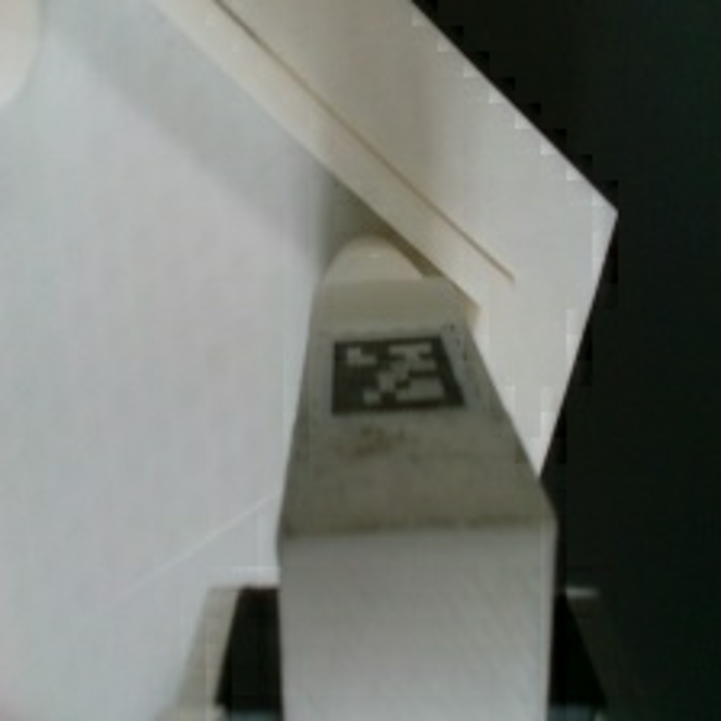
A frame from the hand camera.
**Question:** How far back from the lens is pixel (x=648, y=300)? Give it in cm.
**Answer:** 16.3 cm

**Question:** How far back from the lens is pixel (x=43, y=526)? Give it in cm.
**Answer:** 15.1 cm

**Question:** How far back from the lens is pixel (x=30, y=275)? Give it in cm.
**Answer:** 14.2 cm

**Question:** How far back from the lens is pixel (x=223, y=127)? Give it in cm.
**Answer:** 14.3 cm

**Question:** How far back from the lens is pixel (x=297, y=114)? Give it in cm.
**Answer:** 12.0 cm

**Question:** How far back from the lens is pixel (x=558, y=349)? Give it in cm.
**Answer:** 13.2 cm

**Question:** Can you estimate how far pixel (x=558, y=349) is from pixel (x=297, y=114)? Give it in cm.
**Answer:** 7.4 cm

